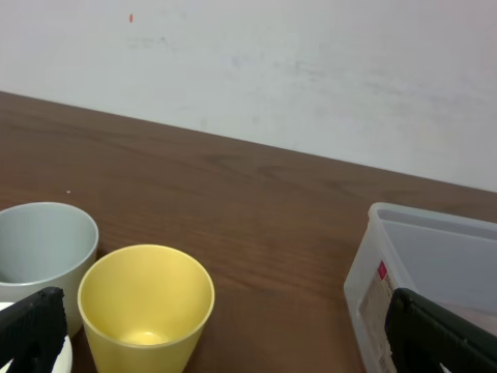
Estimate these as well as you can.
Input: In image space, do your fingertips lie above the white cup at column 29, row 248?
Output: No.
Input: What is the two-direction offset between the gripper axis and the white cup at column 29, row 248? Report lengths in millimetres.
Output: Left: 144 mm / down: 80 mm.
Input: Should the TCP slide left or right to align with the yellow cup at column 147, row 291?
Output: Left.
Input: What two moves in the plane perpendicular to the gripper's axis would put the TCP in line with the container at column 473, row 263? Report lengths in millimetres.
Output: Right: 234 mm / down: 128 mm.
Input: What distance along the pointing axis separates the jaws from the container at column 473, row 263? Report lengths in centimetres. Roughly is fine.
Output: 18 cm.
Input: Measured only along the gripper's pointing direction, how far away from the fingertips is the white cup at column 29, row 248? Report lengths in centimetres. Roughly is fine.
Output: 13 cm.
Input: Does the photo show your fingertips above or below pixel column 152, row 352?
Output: Above.
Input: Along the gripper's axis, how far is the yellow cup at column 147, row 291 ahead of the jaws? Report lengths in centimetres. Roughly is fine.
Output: 11 cm.
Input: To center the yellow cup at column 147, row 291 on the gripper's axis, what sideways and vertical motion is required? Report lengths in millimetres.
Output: Left: 52 mm / down: 99 mm.
